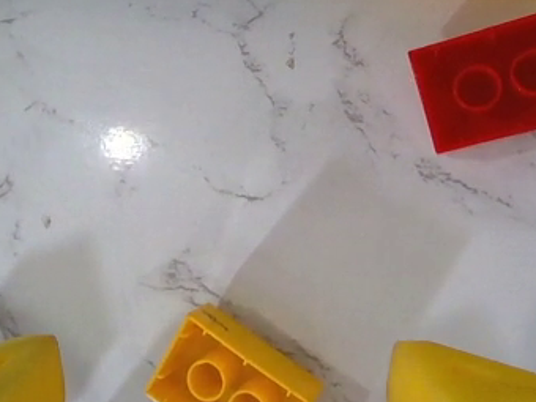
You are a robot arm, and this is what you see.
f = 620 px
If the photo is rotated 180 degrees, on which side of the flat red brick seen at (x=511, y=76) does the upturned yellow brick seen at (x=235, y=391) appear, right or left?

right

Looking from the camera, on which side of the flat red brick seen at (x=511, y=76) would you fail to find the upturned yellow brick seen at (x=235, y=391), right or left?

right

